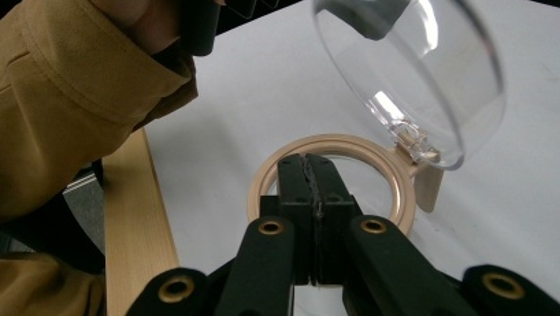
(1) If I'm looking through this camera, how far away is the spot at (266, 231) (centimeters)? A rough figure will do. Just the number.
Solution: 7
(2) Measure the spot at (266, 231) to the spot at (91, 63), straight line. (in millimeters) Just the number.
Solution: 195
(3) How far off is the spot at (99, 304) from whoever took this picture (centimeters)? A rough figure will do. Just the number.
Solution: 26
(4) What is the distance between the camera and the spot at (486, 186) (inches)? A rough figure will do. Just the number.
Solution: 9
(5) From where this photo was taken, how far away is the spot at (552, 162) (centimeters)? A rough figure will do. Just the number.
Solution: 23
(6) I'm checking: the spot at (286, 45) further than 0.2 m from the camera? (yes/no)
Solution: yes
